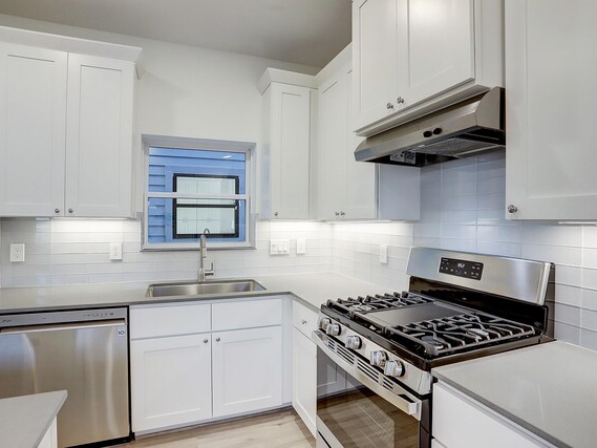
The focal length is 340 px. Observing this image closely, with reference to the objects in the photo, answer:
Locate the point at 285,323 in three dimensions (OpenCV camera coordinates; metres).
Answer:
(-0.09, 0.67, 2.31)

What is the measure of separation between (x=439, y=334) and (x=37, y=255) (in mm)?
2535

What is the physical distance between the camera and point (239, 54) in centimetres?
278

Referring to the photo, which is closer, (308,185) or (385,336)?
(385,336)

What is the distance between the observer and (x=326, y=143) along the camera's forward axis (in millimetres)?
2475

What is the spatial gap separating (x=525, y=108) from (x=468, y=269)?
77 centimetres

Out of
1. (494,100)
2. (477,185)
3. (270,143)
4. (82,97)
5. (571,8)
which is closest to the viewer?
(571,8)

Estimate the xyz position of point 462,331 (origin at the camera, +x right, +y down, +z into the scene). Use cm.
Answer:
(62, 40, 130)

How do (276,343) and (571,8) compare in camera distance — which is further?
(276,343)

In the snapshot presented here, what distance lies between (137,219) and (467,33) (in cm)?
232

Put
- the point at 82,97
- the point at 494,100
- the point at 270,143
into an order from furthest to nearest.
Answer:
the point at 270,143, the point at 82,97, the point at 494,100

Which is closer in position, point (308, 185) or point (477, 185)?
point (477, 185)

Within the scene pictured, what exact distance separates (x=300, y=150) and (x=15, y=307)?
2.00m

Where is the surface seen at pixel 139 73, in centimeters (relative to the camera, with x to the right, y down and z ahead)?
(-113, -107, 243)

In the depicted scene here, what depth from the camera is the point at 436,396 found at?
3.47ft

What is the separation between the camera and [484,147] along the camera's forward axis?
4.88 ft

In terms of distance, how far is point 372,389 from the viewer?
50.8 inches

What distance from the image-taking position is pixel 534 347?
1241 millimetres

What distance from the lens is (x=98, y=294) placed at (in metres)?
2.15

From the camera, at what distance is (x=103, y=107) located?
7.15 feet

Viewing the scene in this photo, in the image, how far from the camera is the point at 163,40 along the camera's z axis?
2563mm

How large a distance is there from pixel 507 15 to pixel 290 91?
1667mm

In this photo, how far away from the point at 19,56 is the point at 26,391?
1918 millimetres
